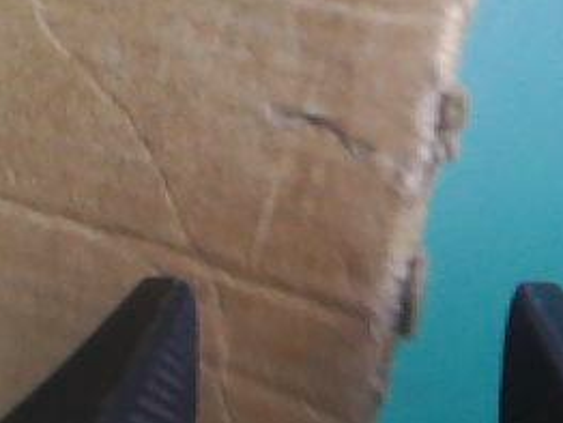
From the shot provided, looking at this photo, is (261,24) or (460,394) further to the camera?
(460,394)

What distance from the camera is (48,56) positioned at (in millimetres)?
136

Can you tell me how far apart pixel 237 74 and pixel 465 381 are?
0.12 m

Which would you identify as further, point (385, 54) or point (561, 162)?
point (561, 162)

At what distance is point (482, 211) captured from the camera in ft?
0.70

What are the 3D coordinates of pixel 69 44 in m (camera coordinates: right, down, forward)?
(-0.027, -0.021, 0.134)

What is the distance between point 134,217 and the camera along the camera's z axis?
0.430 ft

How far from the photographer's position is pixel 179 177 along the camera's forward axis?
0.13 m

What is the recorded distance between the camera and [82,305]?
0.14m

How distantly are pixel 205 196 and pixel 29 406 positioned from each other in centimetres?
4.0

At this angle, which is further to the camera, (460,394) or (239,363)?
(460,394)

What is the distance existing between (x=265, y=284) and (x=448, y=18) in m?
0.04

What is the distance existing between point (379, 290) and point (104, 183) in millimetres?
38

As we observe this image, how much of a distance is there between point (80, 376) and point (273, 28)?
4.6 centimetres

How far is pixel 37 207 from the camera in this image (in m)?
0.14

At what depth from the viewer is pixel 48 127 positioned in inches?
5.37

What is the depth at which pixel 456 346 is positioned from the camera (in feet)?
0.72

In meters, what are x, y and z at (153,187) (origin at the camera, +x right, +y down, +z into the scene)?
(-0.015, -0.003, 0.130)

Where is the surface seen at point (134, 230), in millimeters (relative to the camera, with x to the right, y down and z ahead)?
(-18, 2, 131)

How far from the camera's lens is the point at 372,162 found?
117 millimetres
